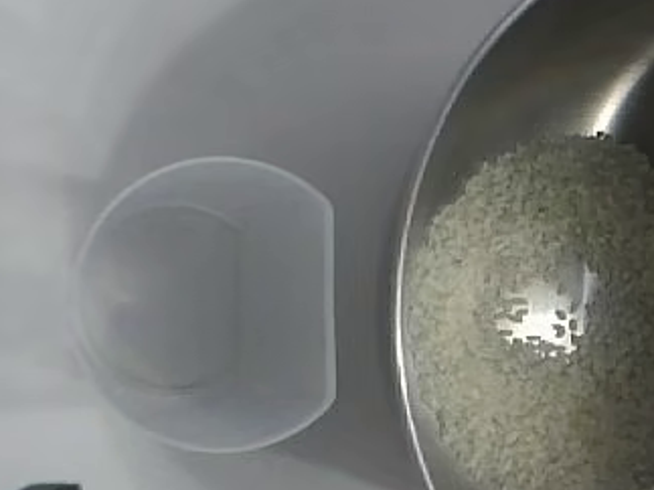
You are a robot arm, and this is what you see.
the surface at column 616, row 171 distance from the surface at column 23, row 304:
7.6 inches
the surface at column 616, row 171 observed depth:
13.7 inches
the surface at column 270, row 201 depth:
13.3 inches
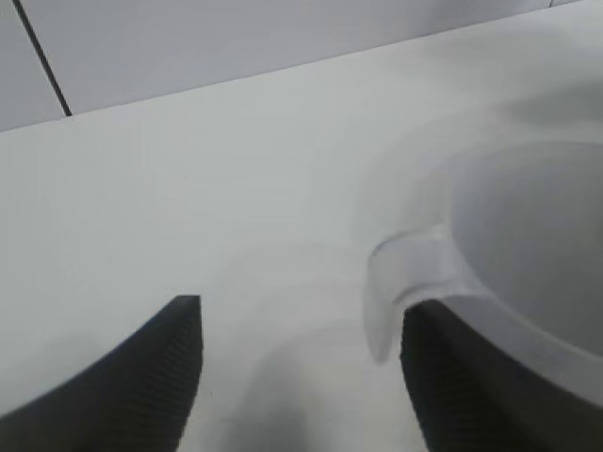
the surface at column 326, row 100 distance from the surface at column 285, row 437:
8.6 inches
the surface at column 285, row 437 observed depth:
6.4 inches
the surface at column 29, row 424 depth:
2.7 inches
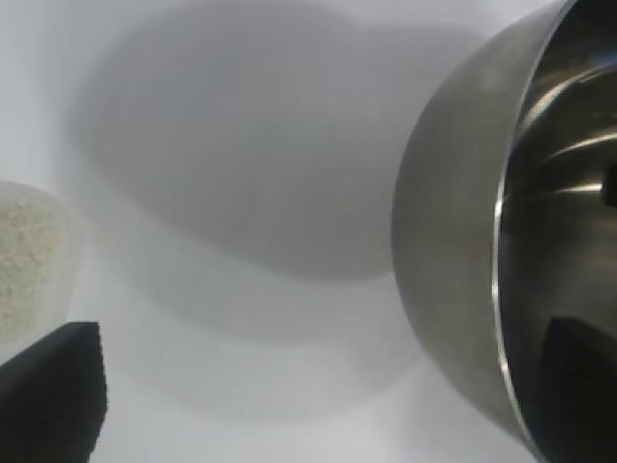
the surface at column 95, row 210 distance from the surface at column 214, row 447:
5.5 inches
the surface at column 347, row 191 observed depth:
14.5 inches
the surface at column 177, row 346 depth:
13.1 inches
